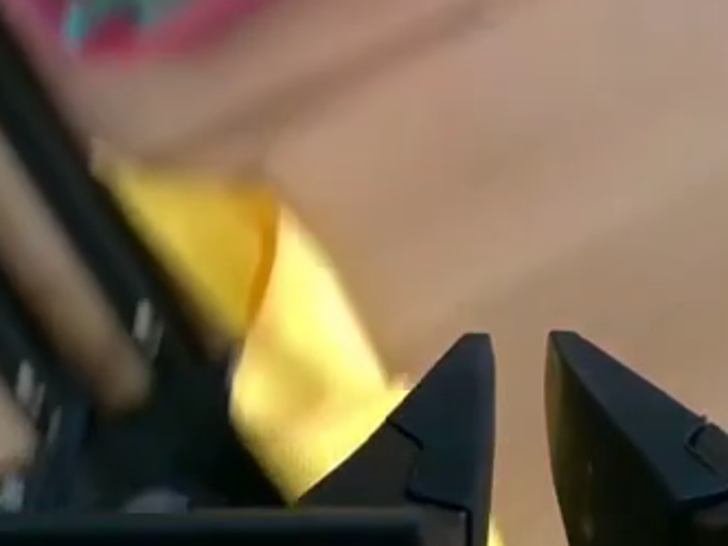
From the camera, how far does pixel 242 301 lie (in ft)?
0.941

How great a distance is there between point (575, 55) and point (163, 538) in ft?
0.903

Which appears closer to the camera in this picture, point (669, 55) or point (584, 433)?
point (584, 433)

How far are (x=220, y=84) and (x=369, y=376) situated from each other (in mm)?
132

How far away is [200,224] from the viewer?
29.3 centimetres

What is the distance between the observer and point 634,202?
0.283m

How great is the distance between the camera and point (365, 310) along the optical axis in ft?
0.996

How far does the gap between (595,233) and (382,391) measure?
0.358 ft

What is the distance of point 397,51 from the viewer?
282 millimetres

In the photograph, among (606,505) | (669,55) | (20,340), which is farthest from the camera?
(20,340)

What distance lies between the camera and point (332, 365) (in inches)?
11.05

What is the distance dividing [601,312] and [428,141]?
0.337ft

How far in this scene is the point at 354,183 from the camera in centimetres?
29.4

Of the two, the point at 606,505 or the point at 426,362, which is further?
the point at 426,362

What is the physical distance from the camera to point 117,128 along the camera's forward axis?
11.84 inches

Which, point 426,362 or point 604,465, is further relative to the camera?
point 426,362

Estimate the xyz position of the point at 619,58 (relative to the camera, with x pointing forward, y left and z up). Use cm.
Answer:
(27.3, -10.3, 8.7)

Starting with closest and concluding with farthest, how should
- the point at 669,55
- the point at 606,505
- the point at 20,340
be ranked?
1. the point at 606,505
2. the point at 669,55
3. the point at 20,340

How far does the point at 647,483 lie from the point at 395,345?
0.802 feet

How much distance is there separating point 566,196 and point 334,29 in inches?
4.56

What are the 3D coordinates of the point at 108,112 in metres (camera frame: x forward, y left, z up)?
(0.300, 0.103, 0.066)

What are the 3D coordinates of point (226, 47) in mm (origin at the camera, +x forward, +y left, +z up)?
(290, 54, 91)

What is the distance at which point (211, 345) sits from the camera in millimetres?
301
